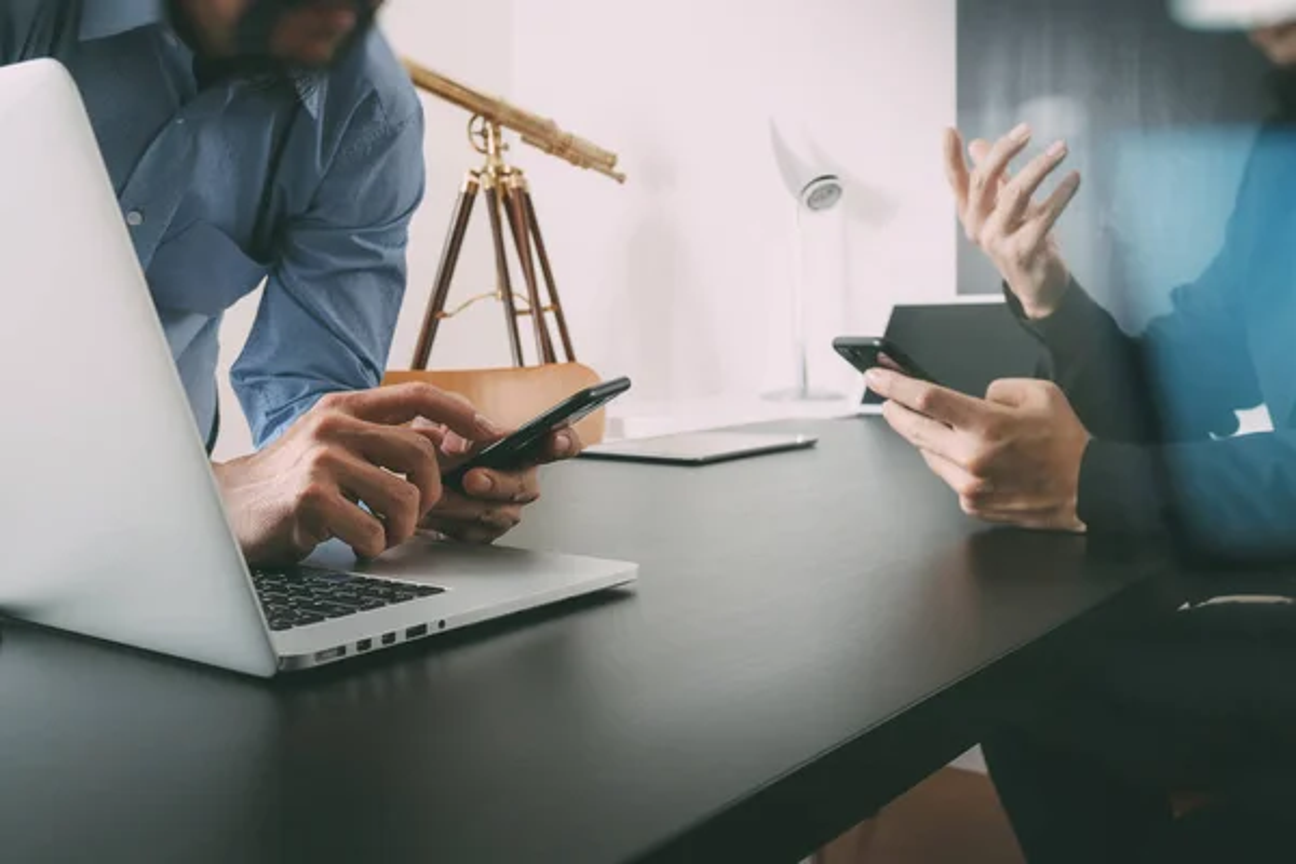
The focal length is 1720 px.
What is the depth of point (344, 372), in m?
1.68
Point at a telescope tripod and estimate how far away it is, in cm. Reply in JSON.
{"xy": [523, 243], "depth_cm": 273.0}
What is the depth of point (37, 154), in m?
0.87
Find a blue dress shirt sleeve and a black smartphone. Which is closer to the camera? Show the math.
Blue dress shirt sleeve: at (335, 277), depth ~ 170.9 cm
Black smartphone: at (538, 430), depth ~ 111.9 cm
Comparison: 111.9 < 170.9
Answer: black smartphone
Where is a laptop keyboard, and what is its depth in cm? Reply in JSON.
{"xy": [327, 595], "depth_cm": 100.6}
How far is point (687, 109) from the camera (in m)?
2.80
